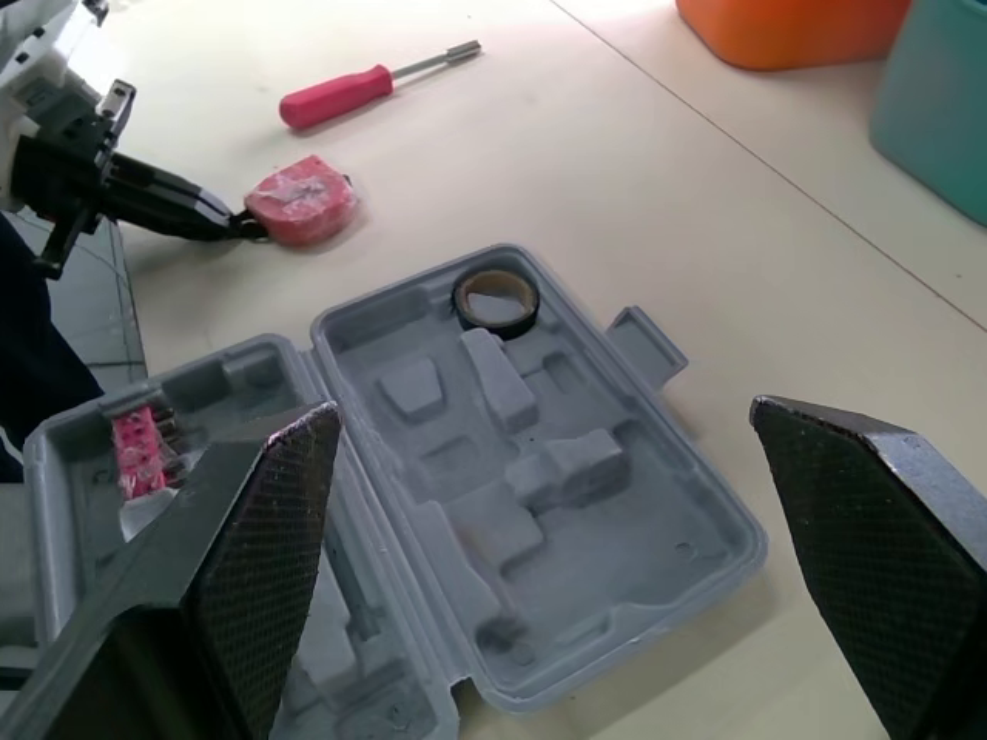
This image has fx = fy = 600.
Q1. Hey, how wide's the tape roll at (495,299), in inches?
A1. roughly 1.8 in

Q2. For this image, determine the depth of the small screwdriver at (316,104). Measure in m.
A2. The depth is 0.426 m.

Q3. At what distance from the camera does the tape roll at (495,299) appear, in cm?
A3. 31.3 cm, roughly.

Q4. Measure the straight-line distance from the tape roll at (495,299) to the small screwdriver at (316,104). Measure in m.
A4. I'd say 0.229 m.

